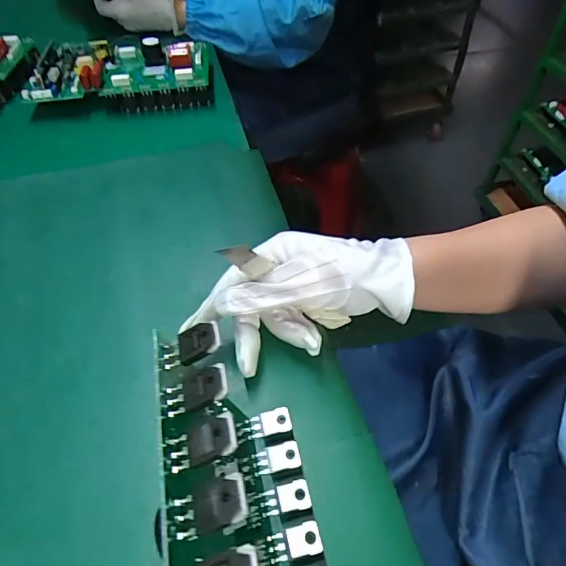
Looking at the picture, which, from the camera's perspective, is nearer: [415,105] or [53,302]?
[53,302]

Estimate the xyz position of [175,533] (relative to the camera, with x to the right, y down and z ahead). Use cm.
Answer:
(-3.8, 8.8, 15.2)

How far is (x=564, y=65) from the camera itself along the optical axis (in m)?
1.051

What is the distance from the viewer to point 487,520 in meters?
0.330

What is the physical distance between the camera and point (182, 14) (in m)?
0.660

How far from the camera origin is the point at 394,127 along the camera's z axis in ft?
5.348

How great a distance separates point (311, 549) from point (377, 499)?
5.1cm

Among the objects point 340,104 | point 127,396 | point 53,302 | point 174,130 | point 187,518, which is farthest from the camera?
point 340,104

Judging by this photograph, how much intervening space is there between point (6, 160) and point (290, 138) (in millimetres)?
498

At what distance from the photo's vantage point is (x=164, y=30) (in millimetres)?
685

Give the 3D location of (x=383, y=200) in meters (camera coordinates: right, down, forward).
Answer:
(0.319, -0.263, 1.377)

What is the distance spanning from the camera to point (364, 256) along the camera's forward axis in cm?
30.0

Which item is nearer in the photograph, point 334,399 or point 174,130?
point 334,399

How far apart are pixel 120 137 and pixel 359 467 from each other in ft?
1.487

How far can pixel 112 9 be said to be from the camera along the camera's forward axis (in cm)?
65.5

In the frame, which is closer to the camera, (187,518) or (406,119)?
(187,518)

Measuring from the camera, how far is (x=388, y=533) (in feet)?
0.820

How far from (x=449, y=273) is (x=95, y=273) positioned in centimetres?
30.0

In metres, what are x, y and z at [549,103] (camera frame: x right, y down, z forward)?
(0.682, -0.458, 1.109)

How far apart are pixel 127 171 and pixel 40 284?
0.550 feet

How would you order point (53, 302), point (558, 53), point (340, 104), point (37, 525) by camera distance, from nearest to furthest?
point (37, 525) < point (53, 302) < point (340, 104) < point (558, 53)

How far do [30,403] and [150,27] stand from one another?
61.4 cm

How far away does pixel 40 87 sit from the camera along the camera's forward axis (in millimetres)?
526
